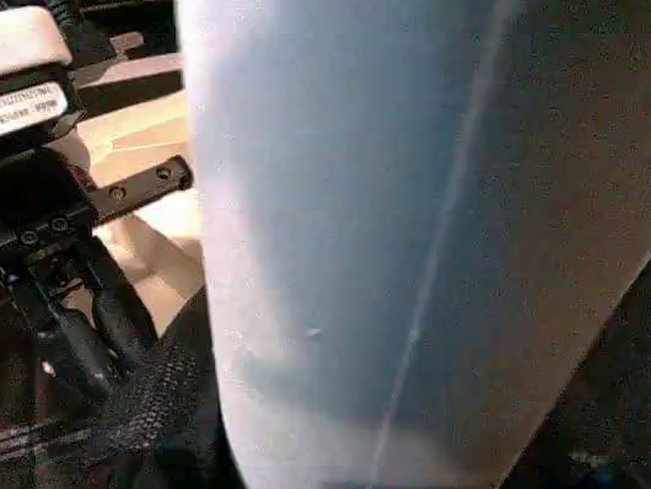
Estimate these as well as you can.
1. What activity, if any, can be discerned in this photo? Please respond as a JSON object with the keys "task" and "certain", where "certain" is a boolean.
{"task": "unclear; a smooth panel-like surface is in close view beside black mechanical parts", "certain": false}
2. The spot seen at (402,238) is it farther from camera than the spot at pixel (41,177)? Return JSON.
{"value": false}
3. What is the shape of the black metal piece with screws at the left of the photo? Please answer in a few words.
A narrow, straight bar
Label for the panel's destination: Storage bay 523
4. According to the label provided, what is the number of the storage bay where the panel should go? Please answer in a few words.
Storage bay 523
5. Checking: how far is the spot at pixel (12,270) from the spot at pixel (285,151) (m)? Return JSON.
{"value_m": 0.175}
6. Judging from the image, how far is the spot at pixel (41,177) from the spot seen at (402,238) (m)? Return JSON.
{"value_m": 0.173}
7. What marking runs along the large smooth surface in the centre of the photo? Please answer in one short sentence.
A thin, pale line runs lengthwise along the surface.
